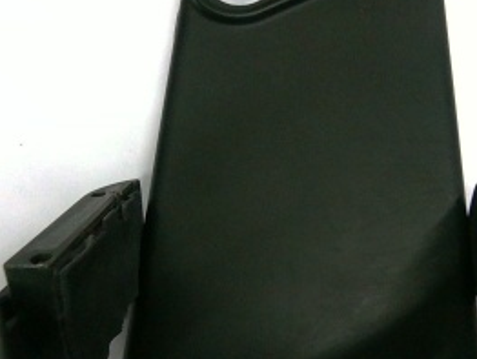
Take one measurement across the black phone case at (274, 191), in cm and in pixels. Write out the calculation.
Physical size: about 7.2 cm
Edges: (152, 191), (463, 191)
Apparent size = 463 - 152 = 311 px
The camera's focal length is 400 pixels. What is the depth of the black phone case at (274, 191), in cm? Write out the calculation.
Depth = focal length * physical size / apparent size = 400 * 7.2 / 311 = 9.3 cm
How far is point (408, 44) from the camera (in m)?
0.10
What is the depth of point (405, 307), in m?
0.08
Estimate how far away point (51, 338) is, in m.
0.06
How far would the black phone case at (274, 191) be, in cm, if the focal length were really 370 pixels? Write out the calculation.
Depth = focal length * physical size / apparent size = 370 * 7.2 / 311 = 8.6 cm
